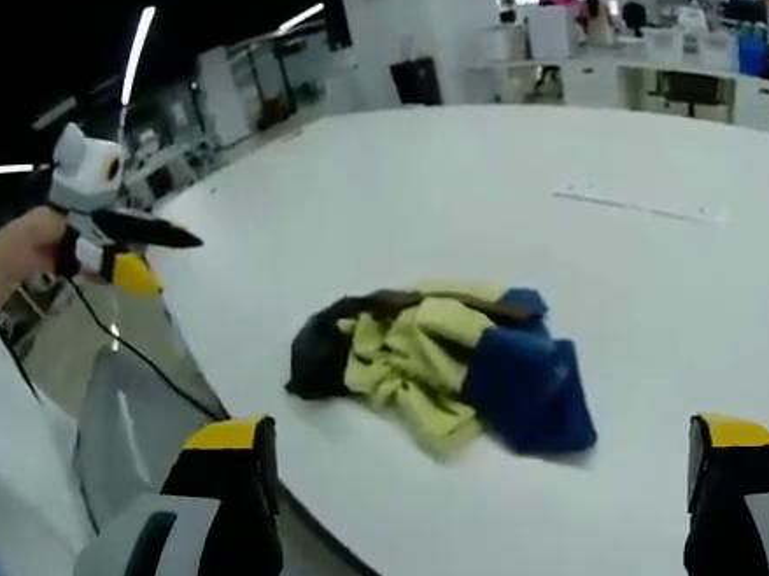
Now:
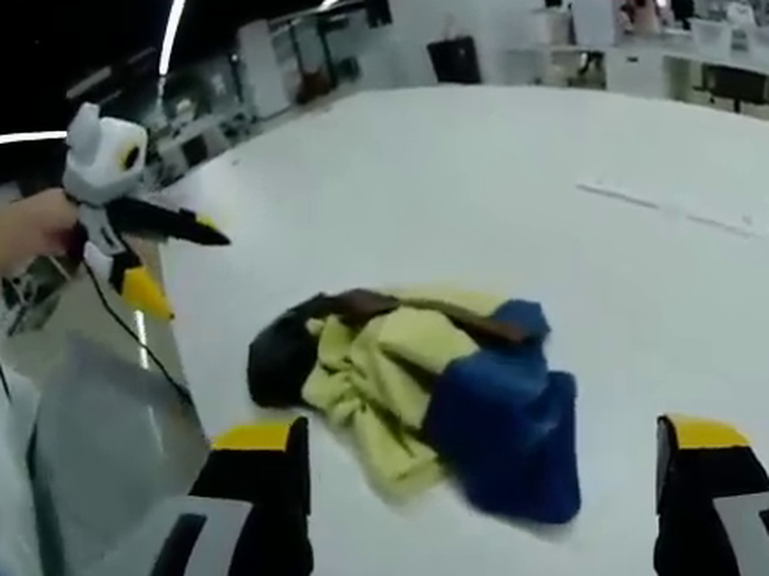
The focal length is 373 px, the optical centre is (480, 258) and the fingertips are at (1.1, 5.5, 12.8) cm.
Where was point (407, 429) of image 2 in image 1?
[449, 394]
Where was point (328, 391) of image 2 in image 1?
[368, 376]
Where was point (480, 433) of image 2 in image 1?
[513, 385]
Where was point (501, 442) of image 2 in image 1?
[527, 394]
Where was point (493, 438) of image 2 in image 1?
[520, 392]
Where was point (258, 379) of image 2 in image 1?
[305, 373]
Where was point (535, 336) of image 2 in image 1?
[537, 314]
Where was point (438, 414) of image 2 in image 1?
[475, 378]
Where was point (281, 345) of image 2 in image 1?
[319, 343]
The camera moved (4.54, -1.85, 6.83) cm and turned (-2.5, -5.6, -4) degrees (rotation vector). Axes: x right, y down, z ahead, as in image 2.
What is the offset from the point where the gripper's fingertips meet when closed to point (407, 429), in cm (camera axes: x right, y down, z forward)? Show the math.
Match in image 1: (449, 394)
Lens distortion: noticeable, but triangulation still works here
With the camera's turn undone = (449, 394) rotated by (2.5, 5.6, 4) degrees = (477, 374)
Parallax in x = 477 - 407 = 70 px
Pixels from centre = 477 - 480 = -3 px
Depth = (focal length * move right - pixels from centre * move ahead) / parallax = (373 * 4.54 - (-3) * 6.83) / 70 = (1693.42 - (-20.49)) / 70 = 1713.91 / 70 = 24.5 cm
Right of the camera: about -5.2 cm
Down from the camera: about 12.4 cm
From the fingertips = (right, down, depth) - fingertips = (-5.2, 12.4, 24.5) - (1.1, 5.5, 12.8) = (-6.3, 6.9, 11.7) cm
Is that point where the fingertips would close? no
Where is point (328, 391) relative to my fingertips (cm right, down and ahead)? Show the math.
Match in image 1: (368, 376)
Lens distortion: too large to triangulate
Estimated depth: about 27.3 cm
Right of the camera: about -12.4 cm
Down from the camera: about 10.9 cm
From the fingertips = (right, down, depth) - fingertips = (-12.4, 10.9, 27.3) - (1.1, 5.5, 12.8) = (-13.5, 5.4, 14.5) cm
Is that point where the fingertips would close? no
